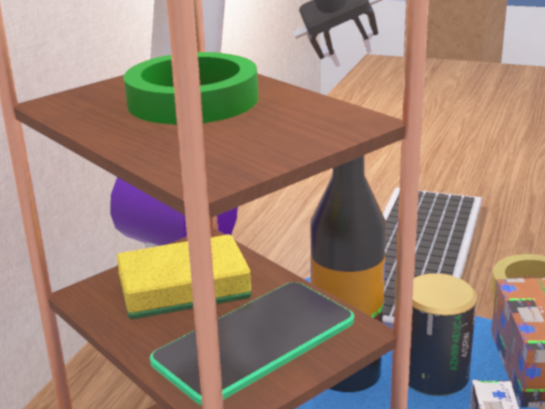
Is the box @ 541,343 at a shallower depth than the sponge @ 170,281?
no
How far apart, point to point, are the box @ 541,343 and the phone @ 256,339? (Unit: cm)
around 33.8 centimeters
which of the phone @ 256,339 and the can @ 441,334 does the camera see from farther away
the can
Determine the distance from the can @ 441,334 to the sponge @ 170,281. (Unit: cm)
around 30.3 centimeters
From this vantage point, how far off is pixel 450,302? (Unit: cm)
around 83.3 centimeters
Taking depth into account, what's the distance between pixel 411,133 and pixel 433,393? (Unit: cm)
around 39.0 centimeters
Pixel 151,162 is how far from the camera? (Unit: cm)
around 53.0 centimeters
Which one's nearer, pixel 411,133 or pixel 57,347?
pixel 411,133
